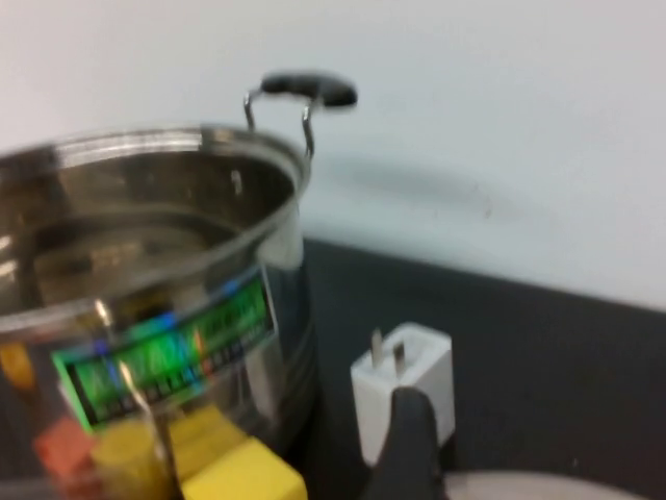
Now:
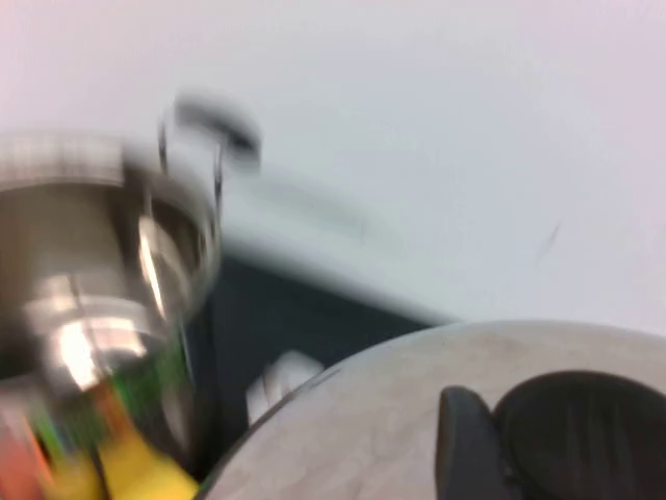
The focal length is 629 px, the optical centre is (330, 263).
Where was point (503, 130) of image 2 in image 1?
[655, 30]
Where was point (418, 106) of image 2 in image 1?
[542, 21]
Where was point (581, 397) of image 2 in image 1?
moved
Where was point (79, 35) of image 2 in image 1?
[168, 24]
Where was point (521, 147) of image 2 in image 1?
out of view
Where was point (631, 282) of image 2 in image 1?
out of view
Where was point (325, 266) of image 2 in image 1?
[438, 246]
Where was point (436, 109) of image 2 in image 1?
[565, 21]
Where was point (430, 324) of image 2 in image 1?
[575, 300]
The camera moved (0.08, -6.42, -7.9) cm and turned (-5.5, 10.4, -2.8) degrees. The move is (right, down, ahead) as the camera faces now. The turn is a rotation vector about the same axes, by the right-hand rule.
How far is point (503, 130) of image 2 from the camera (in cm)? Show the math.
In image 1: (655, 30)
Lens distortion: small
Corrected for the turn = (655, 30) rotated by (5.5, -10.4, 2.8) degrees = (542, -8)
Shift in y = -8 - 130 = -138 px
Pixels from centre = -8 - 263 = -271 px
Depth = (focal length * move down - pixels from centre * move ahead) / shift = (629 * (-6.42) - (-271) * (-7.9)) / (-138) = (-4038.18 - 2140.9) / (-138) = -6179.08 / (-138) = 44.8 cm
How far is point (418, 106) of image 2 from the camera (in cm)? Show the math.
In image 1: (542, 21)
Lens distortion: small
Corrected for the turn = (542, 21) rotated by (5.5, -10.4, 2.8) degrees = (440, -30)
Shift in y = -30 - 106 = -136 px
Pixels from centre = -30 - 263 = -293 px
Depth = (focal length * move down - pixels from centre * move ahead) / shift = (629 * (-6.42) - (-293) * (-7.9)) / (-136) = (-4038.18 - 2314.7) / (-136) = -6352.88 / (-136) = 46.7 cm
